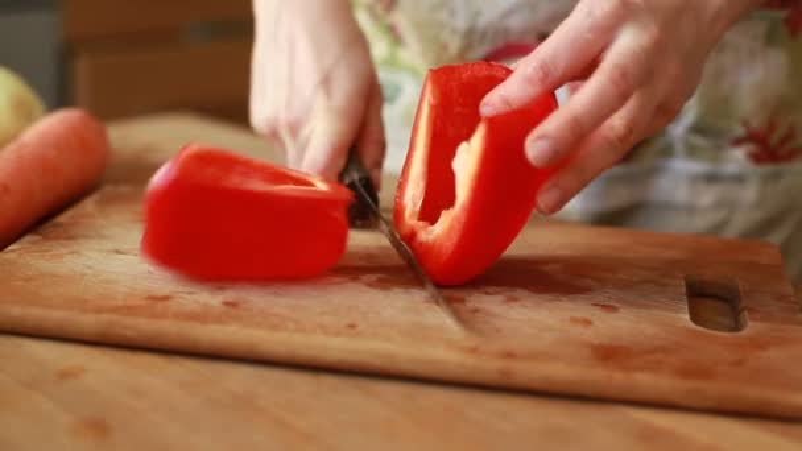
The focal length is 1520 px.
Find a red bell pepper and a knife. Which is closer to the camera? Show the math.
Red bell pepper: pixel (467, 173), depth ≈ 61.3 cm
Knife: pixel (376, 219), depth ≈ 68.3 cm
Compare the depths: 61.3 < 68.3
Answer: red bell pepper
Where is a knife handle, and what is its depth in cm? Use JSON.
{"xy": [367, 185], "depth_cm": 69.0}
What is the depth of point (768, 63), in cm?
73.7
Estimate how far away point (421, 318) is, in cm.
59.2
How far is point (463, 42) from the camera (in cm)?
75.8
